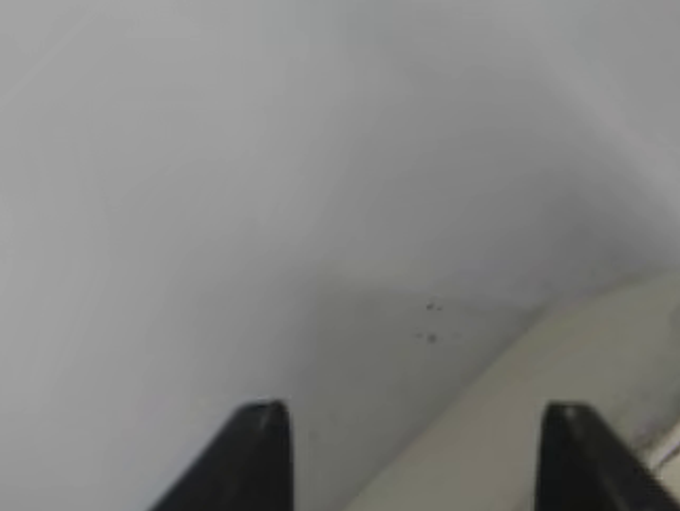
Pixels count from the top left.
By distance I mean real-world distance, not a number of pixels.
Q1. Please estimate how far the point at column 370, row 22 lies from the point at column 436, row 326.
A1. Approx. 11.7 centimeters.

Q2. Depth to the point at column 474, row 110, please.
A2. Approx. 38.5 centimeters.

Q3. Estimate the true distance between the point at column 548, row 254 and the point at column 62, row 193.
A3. Approx. 17.1 centimeters.

